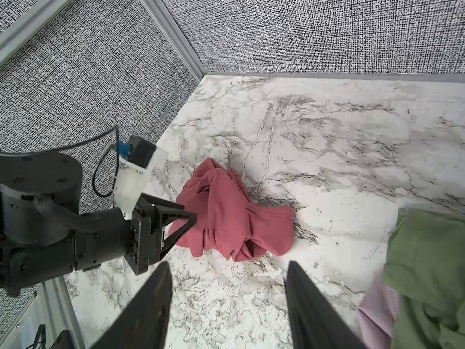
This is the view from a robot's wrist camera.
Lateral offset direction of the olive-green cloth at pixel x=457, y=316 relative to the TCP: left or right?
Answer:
right
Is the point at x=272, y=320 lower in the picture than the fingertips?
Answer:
yes
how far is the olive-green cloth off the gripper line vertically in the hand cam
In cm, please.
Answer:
down 10.0 cm
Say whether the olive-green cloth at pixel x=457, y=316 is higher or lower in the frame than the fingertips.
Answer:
lower
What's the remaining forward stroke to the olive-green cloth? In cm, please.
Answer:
3.5 cm
